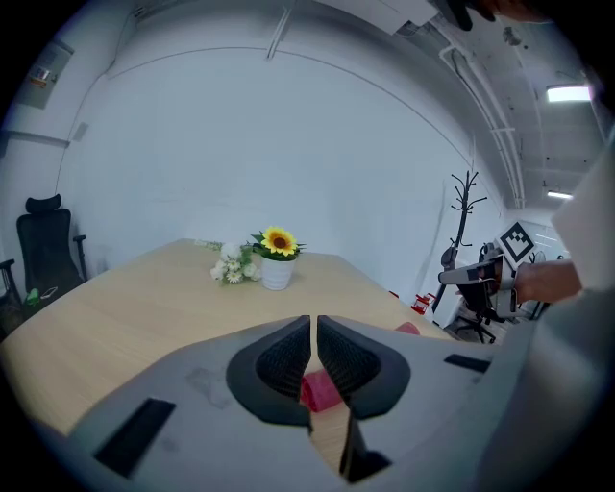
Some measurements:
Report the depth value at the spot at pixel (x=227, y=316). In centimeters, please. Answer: The camera is 26.3 cm from the spot at pixel (x=227, y=316).
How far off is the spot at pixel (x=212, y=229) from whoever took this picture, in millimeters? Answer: Somewhere near 749 mm.
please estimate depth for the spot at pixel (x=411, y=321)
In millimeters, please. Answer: It's roughly 339 mm from the lens.
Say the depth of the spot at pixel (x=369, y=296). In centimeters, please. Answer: Close to 47.0 cm.
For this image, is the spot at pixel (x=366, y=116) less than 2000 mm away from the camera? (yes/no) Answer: Yes
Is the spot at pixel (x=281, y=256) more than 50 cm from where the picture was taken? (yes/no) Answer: No
